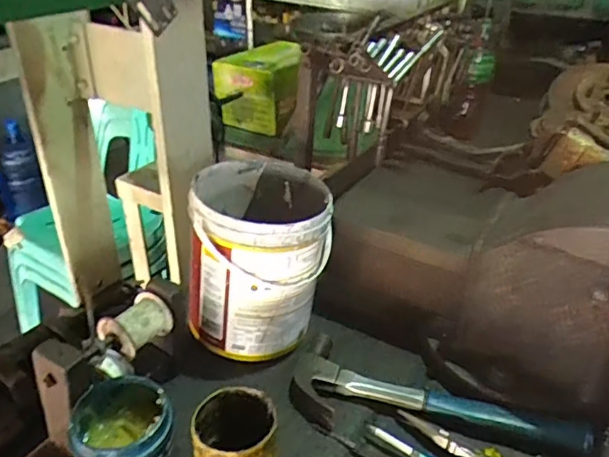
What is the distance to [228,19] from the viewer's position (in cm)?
188.0

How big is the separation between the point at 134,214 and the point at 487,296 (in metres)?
0.992

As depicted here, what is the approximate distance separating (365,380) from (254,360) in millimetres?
150

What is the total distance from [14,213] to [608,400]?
250.4cm

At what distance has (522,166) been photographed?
1.126 meters

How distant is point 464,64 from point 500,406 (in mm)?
872

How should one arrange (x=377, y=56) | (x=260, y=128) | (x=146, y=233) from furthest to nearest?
(x=260, y=128), (x=146, y=233), (x=377, y=56)

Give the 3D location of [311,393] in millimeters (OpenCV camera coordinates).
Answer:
(9, 191, 628)

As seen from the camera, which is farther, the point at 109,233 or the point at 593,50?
the point at 593,50

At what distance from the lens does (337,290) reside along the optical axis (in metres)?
0.812

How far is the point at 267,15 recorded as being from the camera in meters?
1.834

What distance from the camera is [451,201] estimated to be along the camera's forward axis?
121.6 centimetres

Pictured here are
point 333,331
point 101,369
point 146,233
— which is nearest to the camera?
point 101,369

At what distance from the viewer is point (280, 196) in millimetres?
757

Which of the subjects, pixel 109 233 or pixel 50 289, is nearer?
pixel 109 233

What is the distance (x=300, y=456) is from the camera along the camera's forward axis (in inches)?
23.12

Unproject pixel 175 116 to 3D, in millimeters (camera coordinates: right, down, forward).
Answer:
(-190, -166, 800)

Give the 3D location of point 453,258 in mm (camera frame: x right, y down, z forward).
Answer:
(184, 37, 670)

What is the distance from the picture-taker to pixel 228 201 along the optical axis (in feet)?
2.459

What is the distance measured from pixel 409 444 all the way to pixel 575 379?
0.688 ft

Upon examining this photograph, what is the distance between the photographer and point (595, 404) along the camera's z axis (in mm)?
623

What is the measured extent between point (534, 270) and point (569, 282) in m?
0.036
